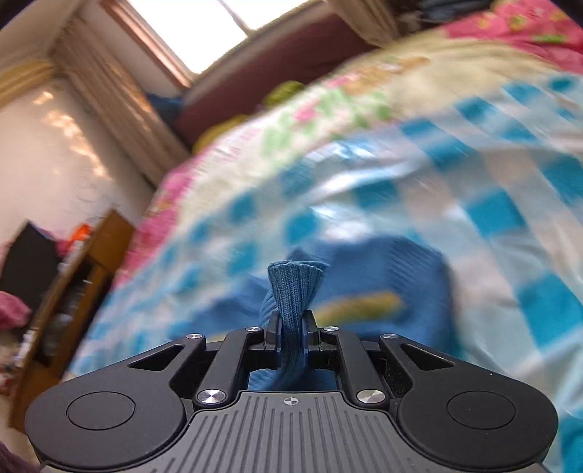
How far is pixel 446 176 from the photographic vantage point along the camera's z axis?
0.868 feet

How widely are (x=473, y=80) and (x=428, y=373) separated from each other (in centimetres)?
57.1

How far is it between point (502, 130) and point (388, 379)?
369 mm

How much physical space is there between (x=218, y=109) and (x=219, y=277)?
1937 mm

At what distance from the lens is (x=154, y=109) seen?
1.875 m

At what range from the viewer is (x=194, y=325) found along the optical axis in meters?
0.363

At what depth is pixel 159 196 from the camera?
3.427 ft

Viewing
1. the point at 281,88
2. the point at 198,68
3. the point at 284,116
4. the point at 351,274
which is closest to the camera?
the point at 351,274

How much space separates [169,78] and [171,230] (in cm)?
190.9

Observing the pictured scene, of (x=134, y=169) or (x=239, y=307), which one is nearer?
(x=239, y=307)

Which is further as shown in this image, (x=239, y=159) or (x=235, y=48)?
(x=235, y=48)

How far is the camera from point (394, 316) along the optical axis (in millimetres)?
206

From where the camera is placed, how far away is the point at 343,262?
268mm

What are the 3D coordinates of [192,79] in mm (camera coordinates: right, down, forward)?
(-851, -1472, 1893)

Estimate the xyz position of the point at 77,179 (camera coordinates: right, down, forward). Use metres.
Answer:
(-1.665, -0.553, 1.570)

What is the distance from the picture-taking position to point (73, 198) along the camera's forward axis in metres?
1.516

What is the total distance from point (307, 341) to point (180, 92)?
248.2 cm

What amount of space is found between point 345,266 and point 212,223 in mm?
328

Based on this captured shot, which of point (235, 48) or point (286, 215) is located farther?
point (235, 48)

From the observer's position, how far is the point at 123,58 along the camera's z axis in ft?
5.282

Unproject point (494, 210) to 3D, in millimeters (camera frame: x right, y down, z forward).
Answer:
(198, -39, 211)

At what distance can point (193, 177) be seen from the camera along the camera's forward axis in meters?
0.933

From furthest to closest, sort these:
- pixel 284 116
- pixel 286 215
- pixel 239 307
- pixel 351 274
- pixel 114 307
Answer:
pixel 284 116 → pixel 114 307 → pixel 286 215 → pixel 239 307 → pixel 351 274
